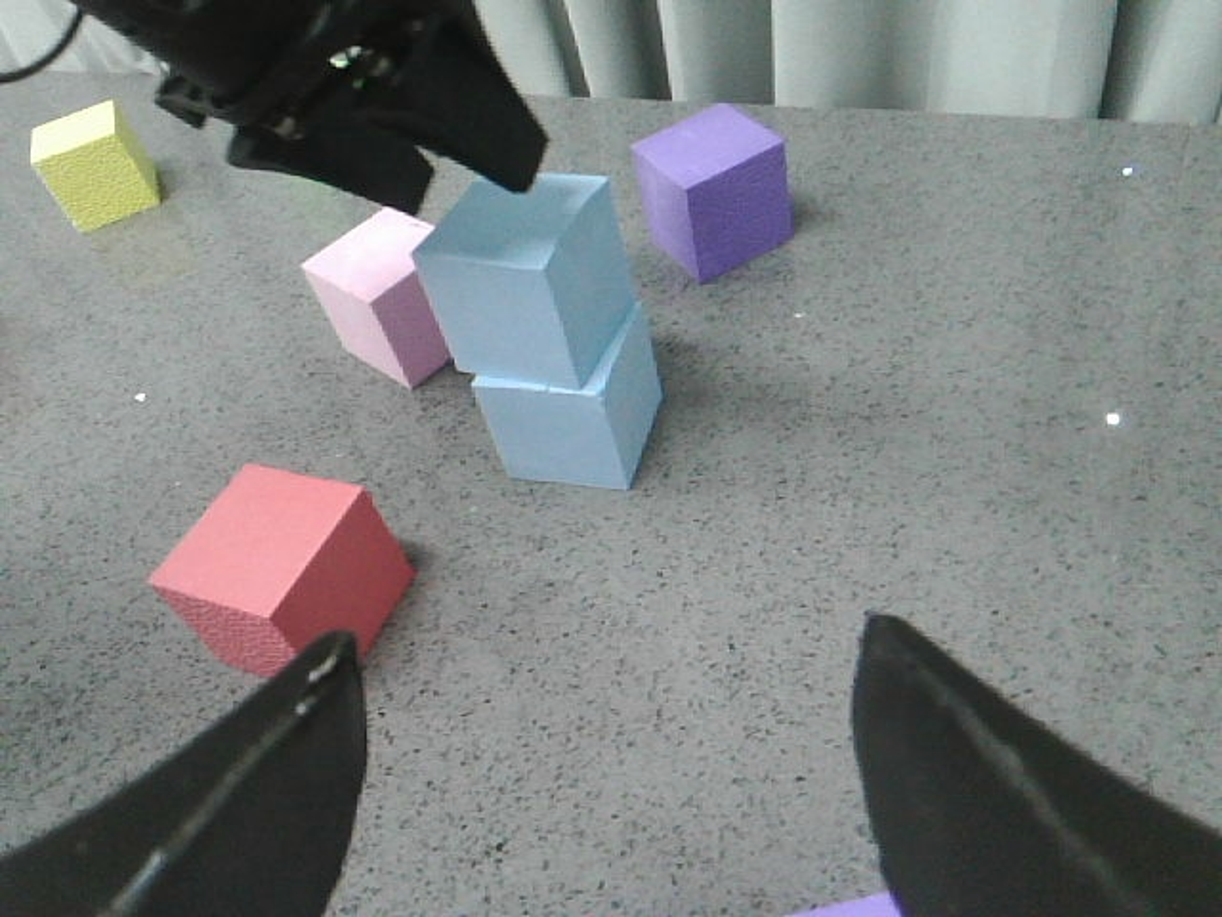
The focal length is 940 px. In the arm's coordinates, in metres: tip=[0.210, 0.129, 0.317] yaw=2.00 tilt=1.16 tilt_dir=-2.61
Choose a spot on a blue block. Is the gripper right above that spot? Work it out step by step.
Blue block: pixel (524, 272)
Where the gripper would land: below the picture
Offset right in the picture ≈ -0.053 m
Offset up in the picture ≈ 0.223 m
Picture right, in the arm's axes = (cos(yaw), sin(yaw)) = (cos(2.00), sin(2.00)) = (-0.416, 0.909)
Picture up, in the arm's axes = (-sin(yaw), cos(yaw)) = (-0.909, -0.416)
Move = offset right · picture right + offset up · picture up = -0.053 · (-0.416, 0.909) + 0.223 · (-0.909, -0.416) = (-0.181, -0.141) m
New position = tip + move = (0.210, 0.129) + (-0.181, -0.141) = (0.029, -0.012) m
Distance to move = √((-0.181)² + (-0.141)²) = 0.229 m
Lined up (within 0.02 m)? 0.229 ≥ 0.02, so no
